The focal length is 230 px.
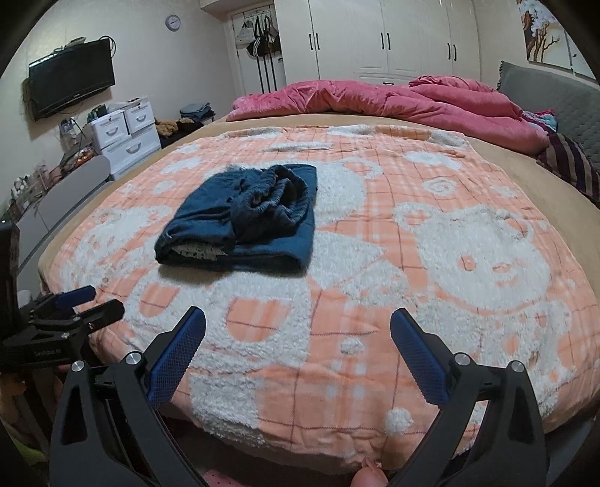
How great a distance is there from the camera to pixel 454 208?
281mm

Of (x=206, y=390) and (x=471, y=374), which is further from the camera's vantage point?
(x=206, y=390)

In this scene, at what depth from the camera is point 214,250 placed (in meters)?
0.239

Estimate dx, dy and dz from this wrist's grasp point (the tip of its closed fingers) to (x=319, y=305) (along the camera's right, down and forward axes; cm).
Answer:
(1.8, 1.5, 6.6)

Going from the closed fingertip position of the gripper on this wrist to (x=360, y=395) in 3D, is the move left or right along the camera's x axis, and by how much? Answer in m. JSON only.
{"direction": "right", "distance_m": 0.044}

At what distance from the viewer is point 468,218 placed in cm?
25.9

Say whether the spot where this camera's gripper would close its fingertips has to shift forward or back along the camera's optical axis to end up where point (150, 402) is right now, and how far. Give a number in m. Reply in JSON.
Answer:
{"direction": "back", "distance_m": 0.082}

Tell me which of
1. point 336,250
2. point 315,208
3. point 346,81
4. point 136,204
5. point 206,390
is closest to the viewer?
point 206,390

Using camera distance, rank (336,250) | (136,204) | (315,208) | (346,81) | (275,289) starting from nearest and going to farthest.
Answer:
(275,289)
(336,250)
(315,208)
(136,204)
(346,81)

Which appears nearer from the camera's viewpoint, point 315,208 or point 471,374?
point 471,374

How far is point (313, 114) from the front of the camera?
37.73 inches

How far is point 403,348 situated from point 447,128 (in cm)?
95.2

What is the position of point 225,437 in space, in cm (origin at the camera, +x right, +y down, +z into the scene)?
(-6.2, 16.4, 13.8)

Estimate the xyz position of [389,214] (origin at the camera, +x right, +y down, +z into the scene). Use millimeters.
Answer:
(121, -43, 287)

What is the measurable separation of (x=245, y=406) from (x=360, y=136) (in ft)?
2.048

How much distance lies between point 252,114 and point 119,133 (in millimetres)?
995

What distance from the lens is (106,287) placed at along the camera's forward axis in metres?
0.242

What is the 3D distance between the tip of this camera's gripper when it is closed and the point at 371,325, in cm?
7.7

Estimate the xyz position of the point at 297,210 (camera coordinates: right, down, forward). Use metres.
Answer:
(0.000, -0.044, 0.278)

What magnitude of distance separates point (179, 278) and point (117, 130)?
158.1 cm

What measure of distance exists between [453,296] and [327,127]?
0.619m

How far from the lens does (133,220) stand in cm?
36.2

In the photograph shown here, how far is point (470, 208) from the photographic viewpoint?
27.6cm

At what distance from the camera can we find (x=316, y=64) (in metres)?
2.014

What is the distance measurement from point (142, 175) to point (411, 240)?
71.7 centimetres

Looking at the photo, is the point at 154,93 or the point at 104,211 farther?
the point at 154,93

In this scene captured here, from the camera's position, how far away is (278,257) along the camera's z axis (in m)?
0.232
